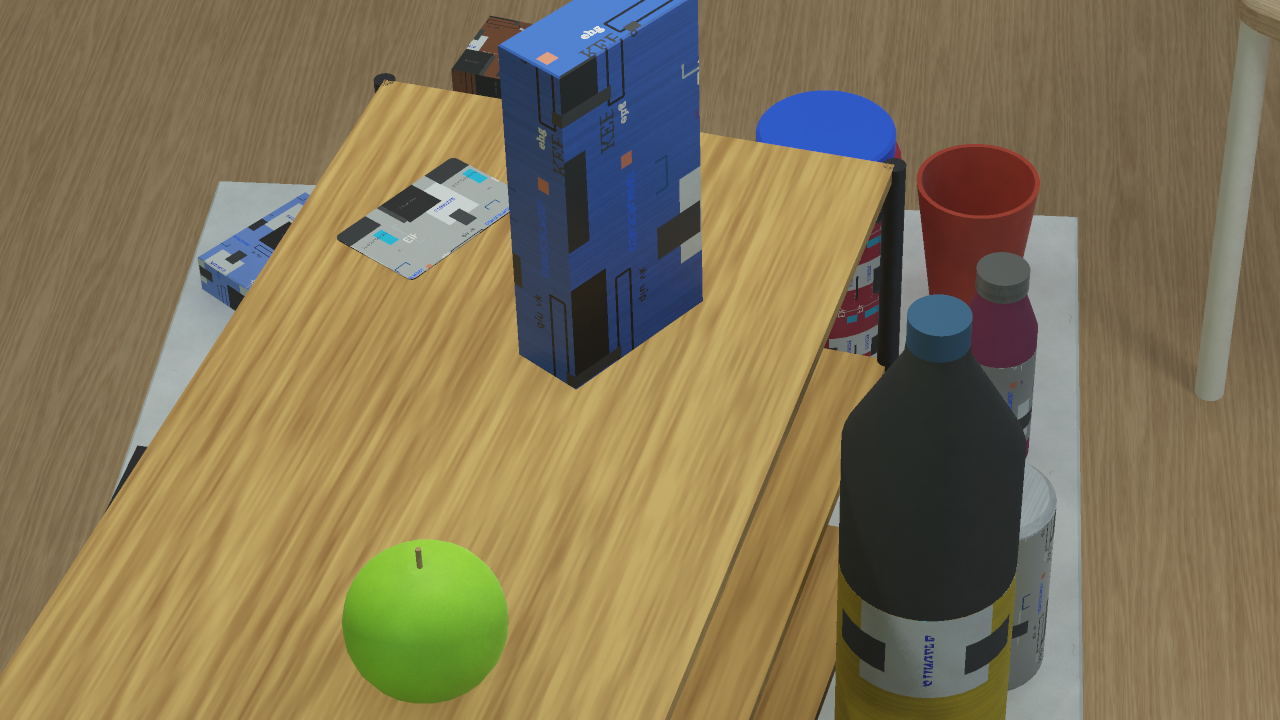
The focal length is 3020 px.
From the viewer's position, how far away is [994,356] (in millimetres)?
1702

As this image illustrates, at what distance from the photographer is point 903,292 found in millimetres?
1886

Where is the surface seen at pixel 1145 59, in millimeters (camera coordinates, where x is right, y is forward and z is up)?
(557, 3326, 331)

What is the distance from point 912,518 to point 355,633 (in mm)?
303

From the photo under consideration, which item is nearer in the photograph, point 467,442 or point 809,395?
point 467,442

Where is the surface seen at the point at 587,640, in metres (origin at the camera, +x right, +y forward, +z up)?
(-0.022, 1.291, -0.120)

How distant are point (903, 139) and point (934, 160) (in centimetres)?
139.4

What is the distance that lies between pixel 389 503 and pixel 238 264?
0.554m

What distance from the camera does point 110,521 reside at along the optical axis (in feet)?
4.446

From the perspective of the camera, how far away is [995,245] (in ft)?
5.944

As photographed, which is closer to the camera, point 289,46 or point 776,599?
point 776,599

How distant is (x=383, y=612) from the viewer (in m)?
1.228

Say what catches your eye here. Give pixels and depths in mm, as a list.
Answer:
- box (602, 179): 1353 mm
- bottle (928, 532): 1417 mm

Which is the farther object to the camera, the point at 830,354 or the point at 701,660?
the point at 830,354

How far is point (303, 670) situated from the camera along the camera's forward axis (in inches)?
50.49

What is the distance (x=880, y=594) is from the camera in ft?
4.774

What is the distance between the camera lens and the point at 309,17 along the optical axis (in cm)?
343.1

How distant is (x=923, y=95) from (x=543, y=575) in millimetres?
2031
